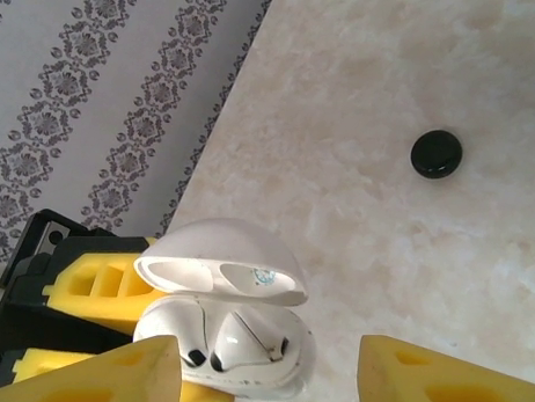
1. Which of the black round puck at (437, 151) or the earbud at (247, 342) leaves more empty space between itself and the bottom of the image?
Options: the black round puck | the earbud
the black round puck
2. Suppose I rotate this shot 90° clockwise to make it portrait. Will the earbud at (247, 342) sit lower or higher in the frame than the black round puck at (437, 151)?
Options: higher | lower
higher
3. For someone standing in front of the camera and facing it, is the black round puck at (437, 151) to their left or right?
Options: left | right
left
